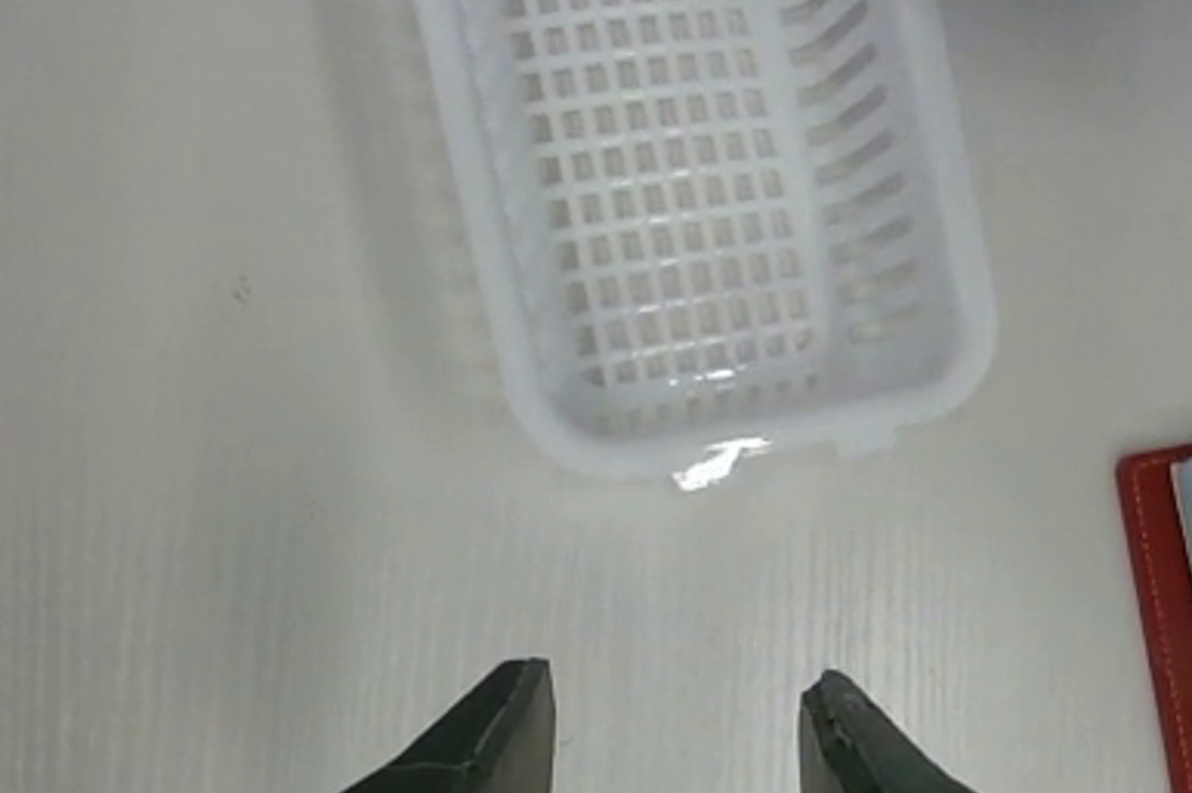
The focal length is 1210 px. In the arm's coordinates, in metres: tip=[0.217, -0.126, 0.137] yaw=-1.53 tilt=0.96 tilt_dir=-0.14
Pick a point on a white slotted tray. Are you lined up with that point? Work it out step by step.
White slotted tray: at (702, 115)
Where the gripper would land, going straight down: (534, 672)
Offset right in the image ~ 0.037 m
Offset up in the image ~ 0.130 m
Image right, in the arm's axes = (cos(yaw), sin(yaw)) = (cos(-1.53), sin(-1.53)) = (0.041, -0.999)
Image up, in the arm's axes = (-sin(yaw), cos(yaw)) = (0.999, 0.041)
Move = offset right * image right + offset up * image up = 0.037 * (0.041, -0.999) + 0.130 * (0.999, 0.041) = (0.131, -0.032) m
Target = tip + move = (0.217, -0.126) + (0.131, -0.032) = (0.348, -0.158) m
Distance to move = sqrt(0.131**2 + (-0.032)**2) = 0.135 m
Lined up (within 0.02 m)? 0.135 >= 0.02, so no
